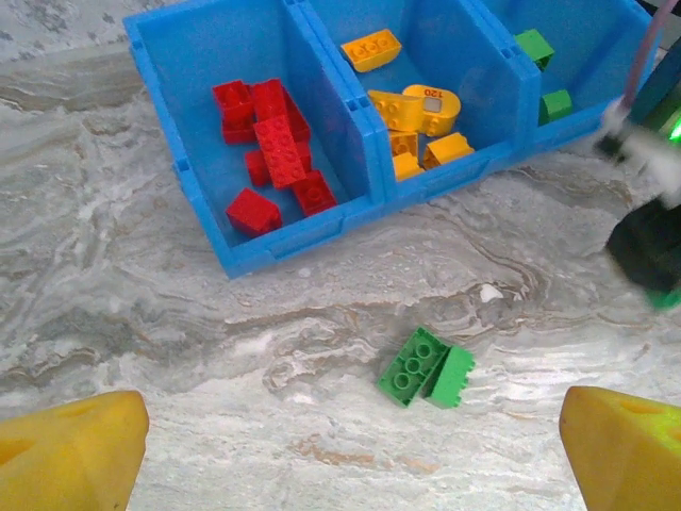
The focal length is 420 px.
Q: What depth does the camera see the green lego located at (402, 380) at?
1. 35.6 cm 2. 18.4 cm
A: 1
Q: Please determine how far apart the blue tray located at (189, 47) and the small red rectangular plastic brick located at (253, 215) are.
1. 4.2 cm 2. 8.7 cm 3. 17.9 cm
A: 3
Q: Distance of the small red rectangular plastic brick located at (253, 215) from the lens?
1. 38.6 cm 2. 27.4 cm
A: 1
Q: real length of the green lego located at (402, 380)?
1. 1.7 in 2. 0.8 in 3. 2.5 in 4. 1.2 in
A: 3
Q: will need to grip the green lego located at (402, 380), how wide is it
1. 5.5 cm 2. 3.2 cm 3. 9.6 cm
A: 2
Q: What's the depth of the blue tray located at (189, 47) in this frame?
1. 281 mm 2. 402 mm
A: 2
